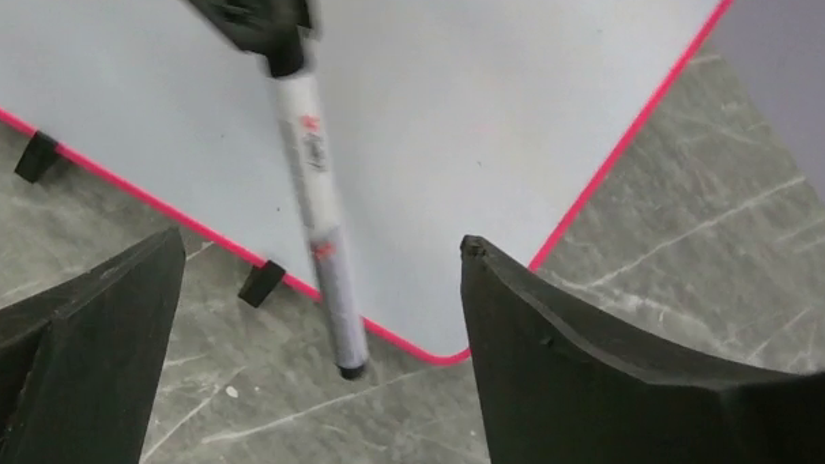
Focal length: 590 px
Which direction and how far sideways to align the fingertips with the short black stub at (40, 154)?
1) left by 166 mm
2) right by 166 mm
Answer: 1)
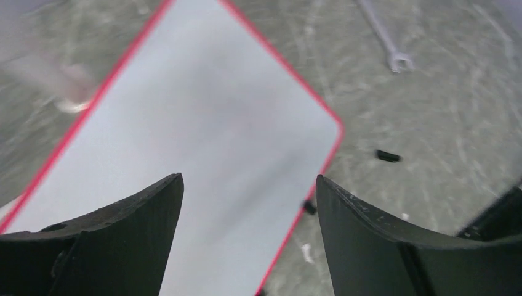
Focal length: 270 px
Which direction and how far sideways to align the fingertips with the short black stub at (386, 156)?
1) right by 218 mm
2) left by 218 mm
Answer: 1)
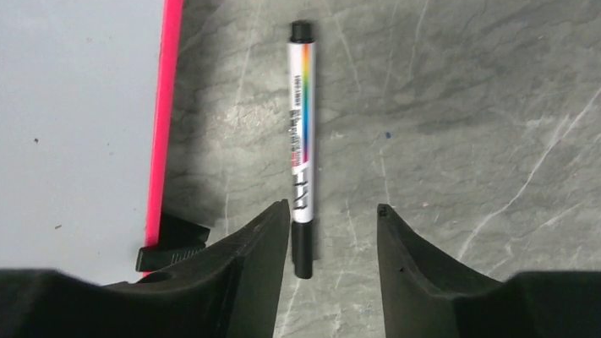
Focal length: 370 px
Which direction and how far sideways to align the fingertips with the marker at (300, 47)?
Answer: Left by 13 mm.
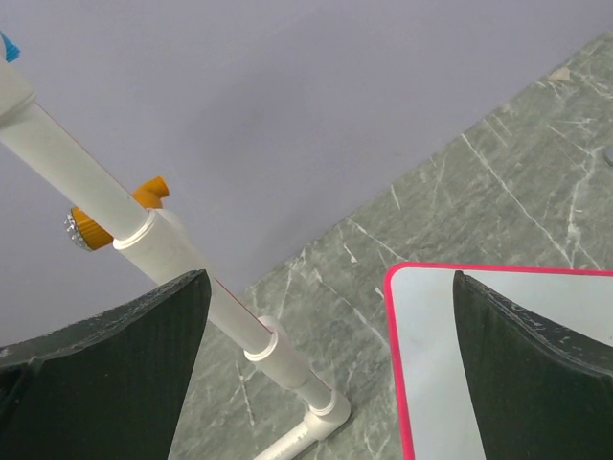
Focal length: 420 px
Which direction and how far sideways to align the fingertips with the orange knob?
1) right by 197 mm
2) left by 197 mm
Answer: 2)
